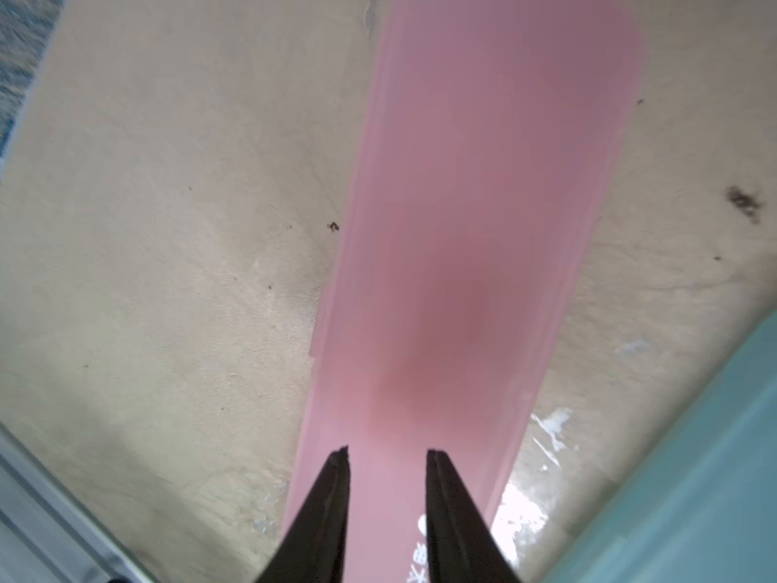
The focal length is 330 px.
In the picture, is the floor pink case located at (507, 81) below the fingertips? No.
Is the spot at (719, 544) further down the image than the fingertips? Yes.
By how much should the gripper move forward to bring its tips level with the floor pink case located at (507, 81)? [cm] 6.2 cm.
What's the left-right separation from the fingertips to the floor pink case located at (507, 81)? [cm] Right by 3.9 cm.
